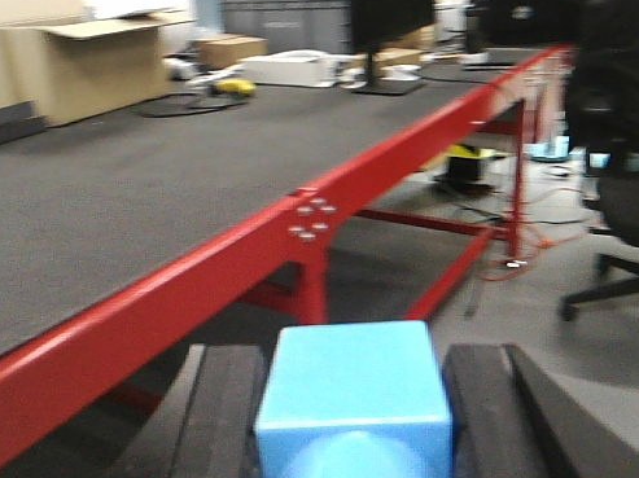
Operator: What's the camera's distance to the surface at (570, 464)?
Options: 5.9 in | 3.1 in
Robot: 3.1 in
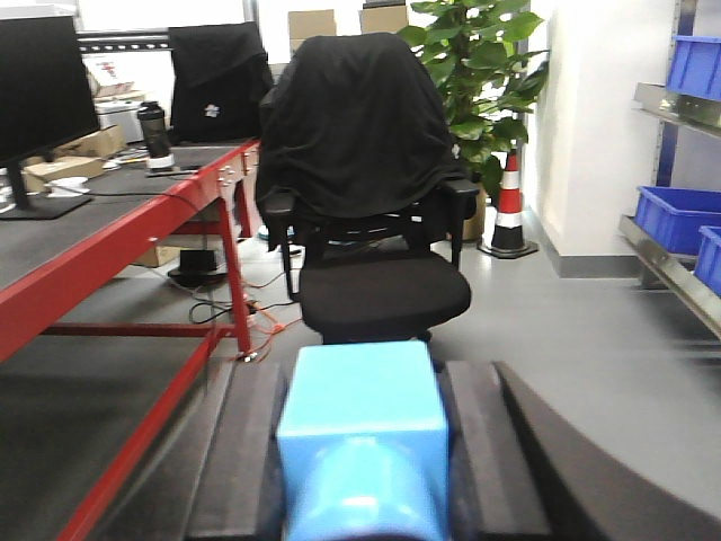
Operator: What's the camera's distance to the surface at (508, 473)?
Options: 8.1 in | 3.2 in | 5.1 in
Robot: 3.2 in
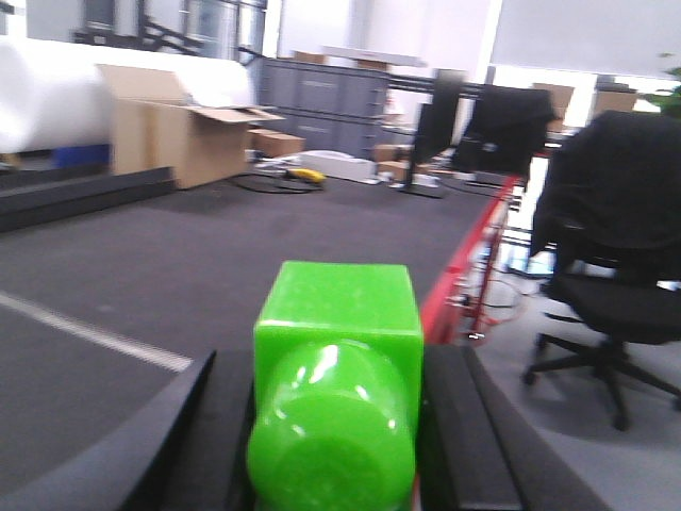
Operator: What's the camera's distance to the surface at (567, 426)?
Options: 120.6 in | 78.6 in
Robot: 78.6 in
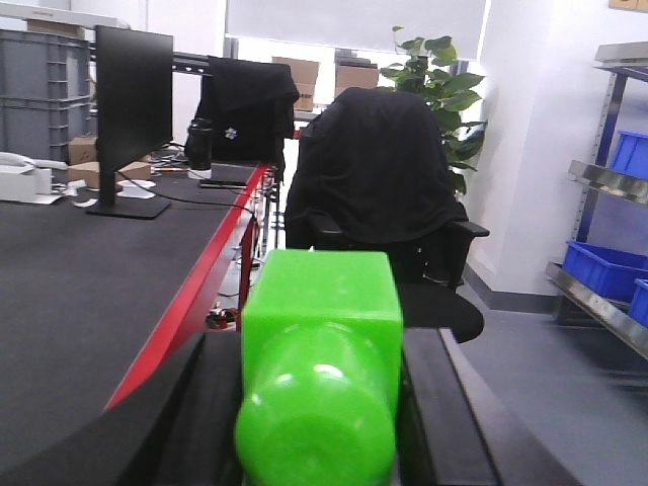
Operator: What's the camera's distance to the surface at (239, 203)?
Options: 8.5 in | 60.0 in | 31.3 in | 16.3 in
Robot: 60.0 in
